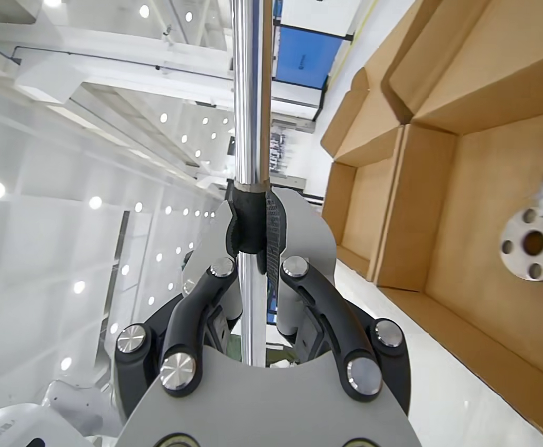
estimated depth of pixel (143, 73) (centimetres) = 302.3
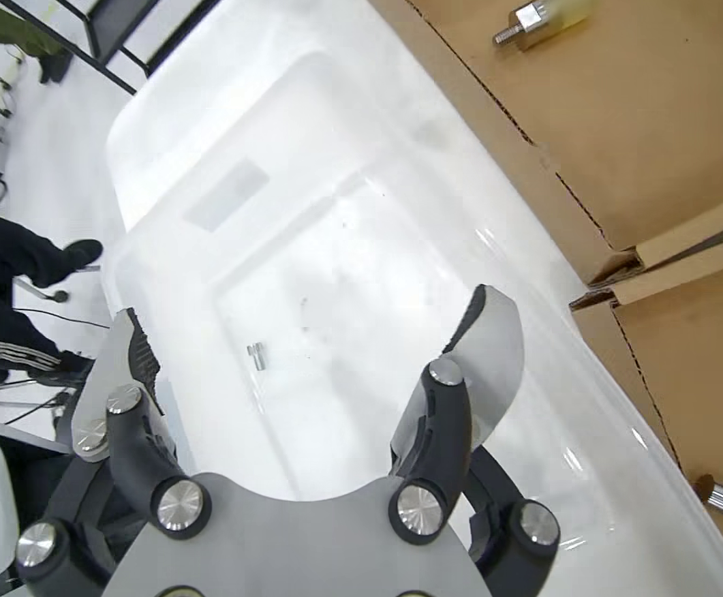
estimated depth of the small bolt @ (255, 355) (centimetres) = 26.0
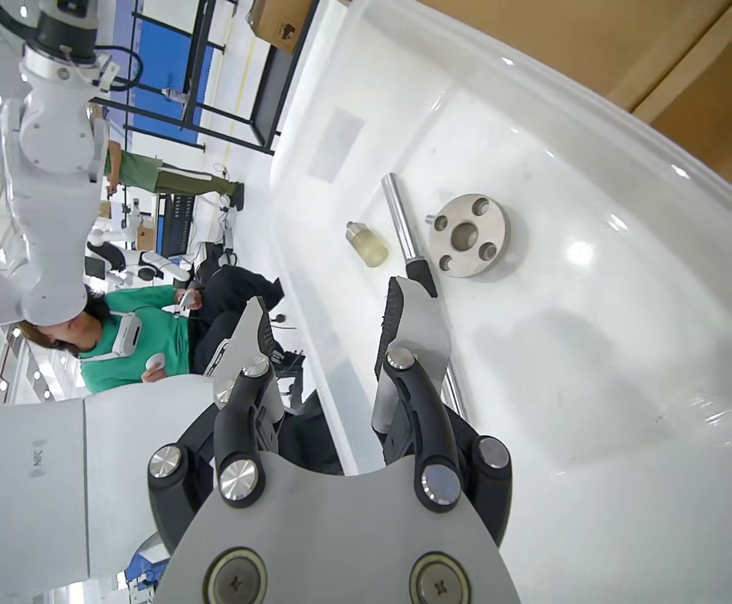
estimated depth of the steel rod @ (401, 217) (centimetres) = 25.1
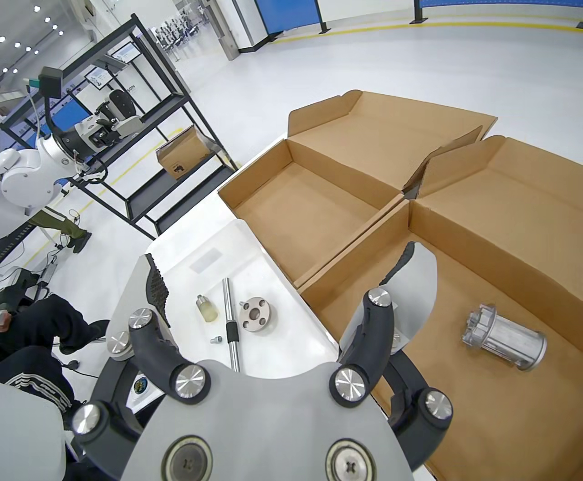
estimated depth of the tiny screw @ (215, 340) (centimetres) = 38.7
